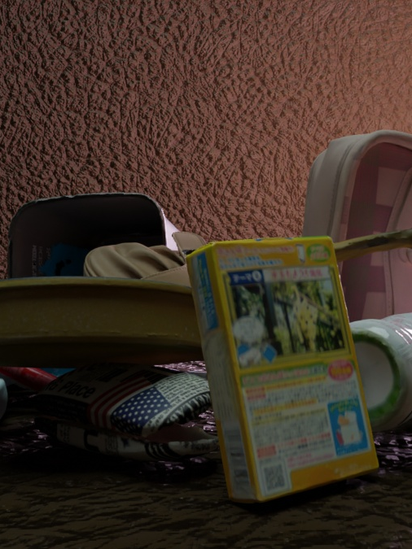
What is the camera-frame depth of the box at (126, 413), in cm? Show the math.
Edges: (33, 405), (210, 405)
Physical span parallel to the image plane: about 11.8 cm
Span in the image = 210 - 33 = 177 px
Focal length: about 750 px
Depth = focal length * physical span / span in the image = 750 * 11.8 / 177 = 50.0 cm
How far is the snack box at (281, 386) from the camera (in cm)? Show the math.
Edges: (258, 239), (303, 491)
Physical span parallel to the image plane: about 14.4 cm
Span in the image = sqrt((303 - 258)^2 + (491 - 239)^2) = 256 px
Depth = focal length * physical span / span in the image = 750 * 14.4 / 256 = 42.2 cm
